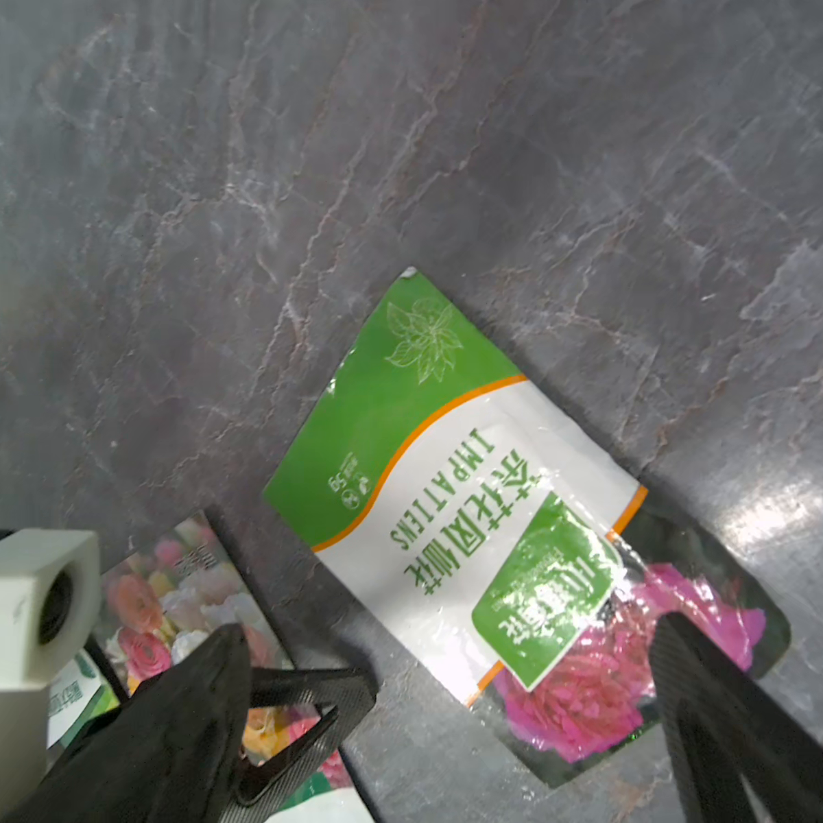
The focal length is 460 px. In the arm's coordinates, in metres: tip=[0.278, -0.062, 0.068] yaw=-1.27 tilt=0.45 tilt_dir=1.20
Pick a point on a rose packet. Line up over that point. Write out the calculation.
Rose packet: pixel (509, 553)
Spot straight below the gripper: (511, 536)
Error right in the picture ≈ -0.001 m
Error up in the picture ≈ -0.006 m
Picture right, in the arm's axes = (cos(yaw), sin(yaw)) = (cos(-1.27), sin(-1.27)) = (0.296, -0.955)
Picture up, in the arm's axes = (-sin(yaw), cos(yaw)) = (0.955, 0.296)
Move = error right × picture right + error up × picture up = -0.001 × (0.296, -0.955) + (-0.006) × (0.955, 0.296) = (-0.006, -0.001) m
Goal = tip + move = (0.278, -0.062) + (-0.006, -0.001) = (0.272, -0.063) m
Length of the move = √((-0.006)² + (-0.001)²) = 0.006 m
Lined up already (within 0.02 m)? 0.006 < 0.02, so yes
